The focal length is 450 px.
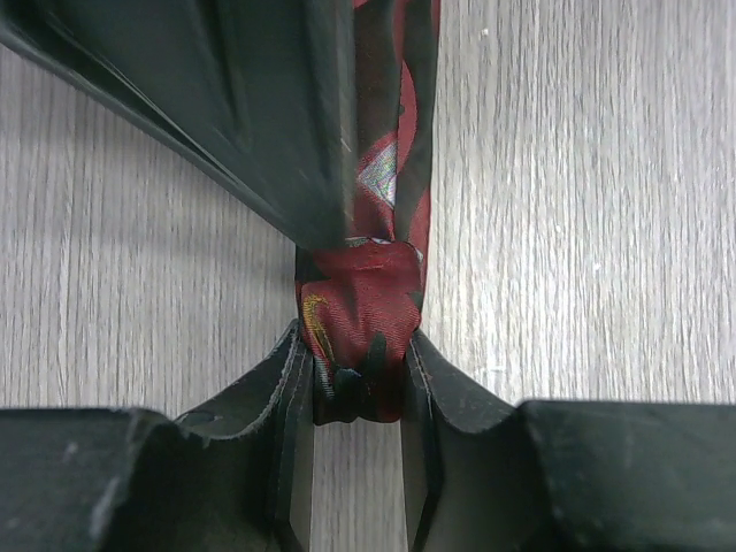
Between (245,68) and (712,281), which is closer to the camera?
(245,68)

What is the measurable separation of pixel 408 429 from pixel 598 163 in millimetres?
118

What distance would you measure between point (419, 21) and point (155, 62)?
99 mm

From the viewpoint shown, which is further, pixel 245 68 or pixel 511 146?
pixel 511 146

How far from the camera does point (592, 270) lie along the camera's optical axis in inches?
6.15

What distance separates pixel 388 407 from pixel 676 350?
0.106 m

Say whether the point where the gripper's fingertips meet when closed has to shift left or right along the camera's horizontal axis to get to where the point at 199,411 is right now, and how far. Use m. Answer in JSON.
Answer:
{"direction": "left", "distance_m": 0.025}

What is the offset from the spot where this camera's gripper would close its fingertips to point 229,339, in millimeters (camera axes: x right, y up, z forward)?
(-45, -3, 8)

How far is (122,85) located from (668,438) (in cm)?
10.6

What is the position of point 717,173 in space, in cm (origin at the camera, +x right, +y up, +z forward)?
(12.3, 3.7, 15.8)

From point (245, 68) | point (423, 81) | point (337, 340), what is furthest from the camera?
point (423, 81)

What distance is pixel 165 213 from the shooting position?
0.525ft

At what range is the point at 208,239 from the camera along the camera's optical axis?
6.27 inches

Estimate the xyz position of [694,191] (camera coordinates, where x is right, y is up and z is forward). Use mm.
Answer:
(115, 31, 157)

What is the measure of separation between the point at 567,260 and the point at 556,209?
0.060ft

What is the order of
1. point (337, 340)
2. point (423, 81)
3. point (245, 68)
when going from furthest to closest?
1. point (423, 81)
2. point (337, 340)
3. point (245, 68)

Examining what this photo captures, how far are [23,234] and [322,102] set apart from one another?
134mm

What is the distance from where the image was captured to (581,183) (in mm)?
158

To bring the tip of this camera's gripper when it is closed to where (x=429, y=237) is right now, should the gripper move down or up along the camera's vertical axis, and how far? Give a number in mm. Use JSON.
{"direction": "up", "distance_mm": 32}

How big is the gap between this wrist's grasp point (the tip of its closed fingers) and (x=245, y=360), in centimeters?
4.1

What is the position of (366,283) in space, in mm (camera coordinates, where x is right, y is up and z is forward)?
(-1, -1, 118)

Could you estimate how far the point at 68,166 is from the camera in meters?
0.162

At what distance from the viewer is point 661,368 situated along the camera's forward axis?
154 millimetres

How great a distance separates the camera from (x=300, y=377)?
9.7cm

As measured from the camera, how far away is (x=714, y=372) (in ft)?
0.504

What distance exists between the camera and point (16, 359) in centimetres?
15.7

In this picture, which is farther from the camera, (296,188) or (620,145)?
(620,145)
